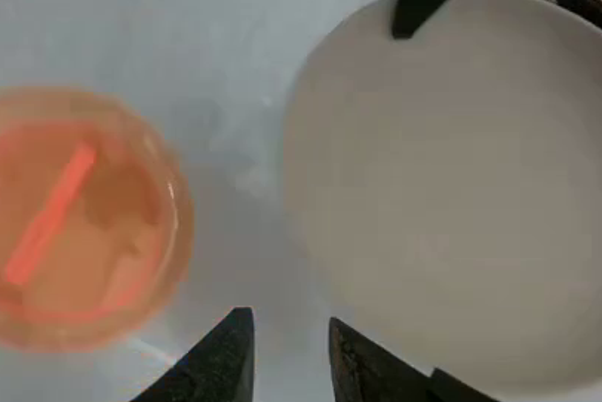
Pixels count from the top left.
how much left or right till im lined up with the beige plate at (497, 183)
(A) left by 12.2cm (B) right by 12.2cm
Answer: B
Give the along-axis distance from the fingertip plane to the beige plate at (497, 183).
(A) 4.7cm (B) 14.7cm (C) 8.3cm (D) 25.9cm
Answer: B
